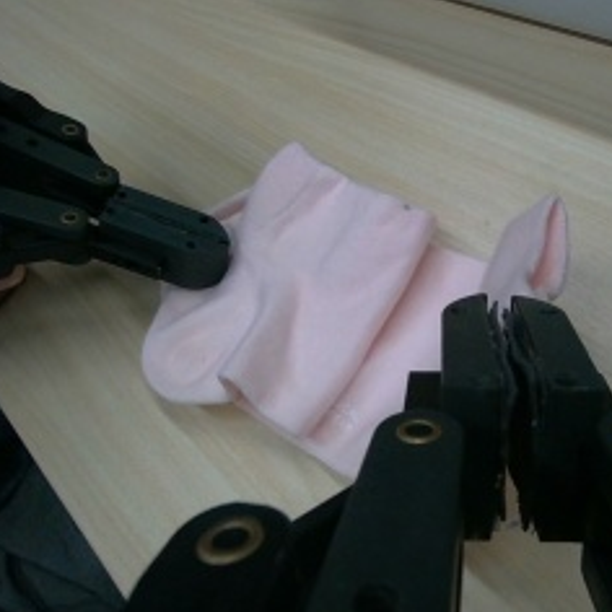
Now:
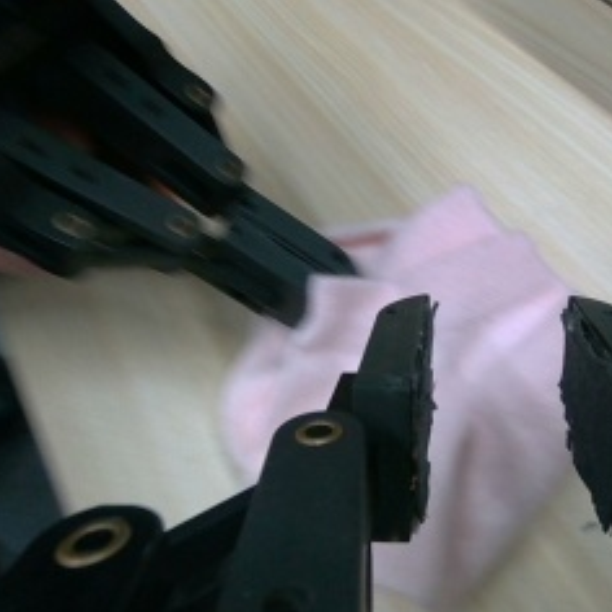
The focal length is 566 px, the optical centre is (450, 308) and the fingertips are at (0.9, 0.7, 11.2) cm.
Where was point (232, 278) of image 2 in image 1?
[119, 249]
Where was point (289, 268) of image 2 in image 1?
[164, 233]
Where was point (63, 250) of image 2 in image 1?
out of view
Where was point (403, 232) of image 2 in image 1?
[254, 191]
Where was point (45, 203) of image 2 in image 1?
out of view
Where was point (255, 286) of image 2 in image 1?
[141, 253]
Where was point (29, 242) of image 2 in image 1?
out of view
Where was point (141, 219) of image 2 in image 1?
[38, 218]
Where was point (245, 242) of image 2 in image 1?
[123, 220]
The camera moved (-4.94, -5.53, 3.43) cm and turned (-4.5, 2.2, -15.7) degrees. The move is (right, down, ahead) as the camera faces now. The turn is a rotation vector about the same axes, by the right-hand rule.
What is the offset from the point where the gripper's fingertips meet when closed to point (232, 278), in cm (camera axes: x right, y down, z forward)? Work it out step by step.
Match in image 1: (119, 249)
Lens distortion: small
Without the rotation = (119, 249) rotated by (4.5, -2.2, 15.7) degrees = (119, 108)
Disparity in y = 108 - 278 = -170 px
Pixels from centre = 108 - 308 = -200 px
Depth = (focal length * move down - pixels from centre * move ahead) / disparity = (566 * (-5.53) - (-200) * 3.43) / (-170) = (-3129.98 - (-686)) / (-170) = -2443.98 / (-170) = 14.4 cm
Right of the camera = (x - centre x) * depth / focal length = (232 - 450) * 14.4 / 566 = -5.5 cm
Down from the camera = (y - centre y) * depth / focal length = (278 - 308) * 14.4 / 566 = -0.8 cm
From the fingertips = (right, down, depth) - fingertips = (-5.5, -0.8, 14.4) - (0.9, 0.7, 11.2) = (-6.4, -1.5, 3.2) cm
Between the fingers? no
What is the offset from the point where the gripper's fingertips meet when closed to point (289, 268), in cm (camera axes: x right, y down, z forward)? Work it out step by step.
Match in image 1: (164, 233)
Lens distortion: small
Without the rotation = (164, 233) rotated by (4.5, -2.2, 15.7) degrees = (169, 105)
Disparity in y = 105 - 268 = -163 px
Pixels from centre = 105 - 308 = -203 px
Depth = (focal length * move down - pixels from centre * move ahead) / disparity = (566 * (-5.53) - (-203) * 3.43) / (-163) = (-3129.98 - (-696.29)) / (-163) = -2433.69 / (-163) = 14.9 cm
Right of the camera = (x - centre x) * depth / focal length = (289 - 450) * 14.9 / 566 = -4.2 cm
Down from the camera = (y - centre y) * depth / focal length = (268 - 308) * 14.9 / 566 = -1.1 cm
From the fingertips = (right, down, depth) - fingertips = (-4.2, -1.1, 14.9) - (0.9, 0.7, 11.2) = (-5.1, -1.8, 3.7) cm
Between the fingers? no
